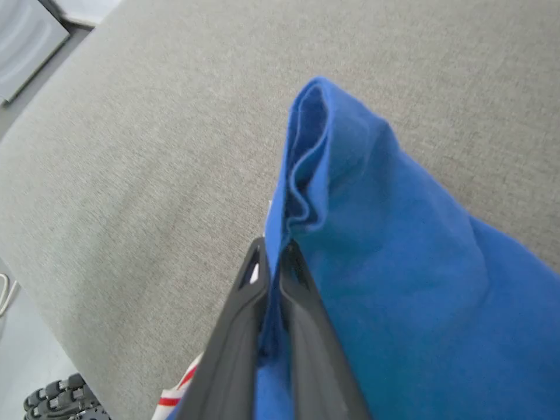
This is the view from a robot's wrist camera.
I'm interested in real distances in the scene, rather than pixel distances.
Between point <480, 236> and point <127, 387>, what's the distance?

Approx. 24.8 cm.

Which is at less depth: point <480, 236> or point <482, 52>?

Point <480, 236>.

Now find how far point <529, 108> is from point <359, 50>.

Approx. 13.4 cm.

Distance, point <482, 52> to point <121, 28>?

Approx. 43.3 cm.

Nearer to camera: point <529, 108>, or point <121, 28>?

Point <529, 108>.

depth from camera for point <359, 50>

Approx. 24.5 cm.

